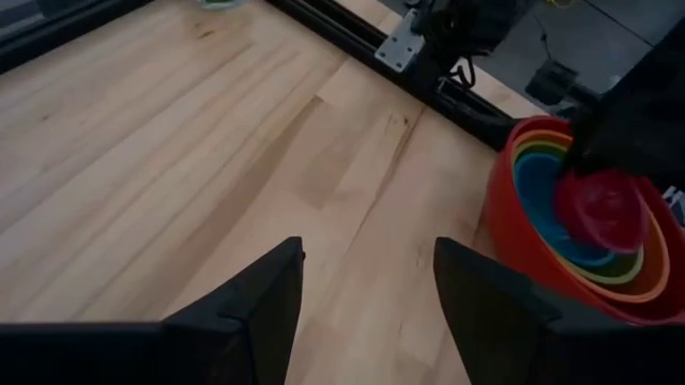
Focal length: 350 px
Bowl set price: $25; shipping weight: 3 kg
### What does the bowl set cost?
The bowl set costs $25.

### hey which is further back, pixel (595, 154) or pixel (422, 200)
Pixel (422, 200)

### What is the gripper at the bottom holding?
Its black fingers are open and hold nothing.

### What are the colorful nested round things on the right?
Nested bowls

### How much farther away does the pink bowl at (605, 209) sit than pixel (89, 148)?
5.3 cm

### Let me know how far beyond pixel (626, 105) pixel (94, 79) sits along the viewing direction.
8.2 cm

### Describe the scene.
A black gripper hovers over a light wooden tabletop with black rails along its far side. On the right, a stack of colorful bowls sits partly behind a dark shape. A grey floor shows beyond the table.

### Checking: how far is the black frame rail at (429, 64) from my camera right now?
49.9 cm

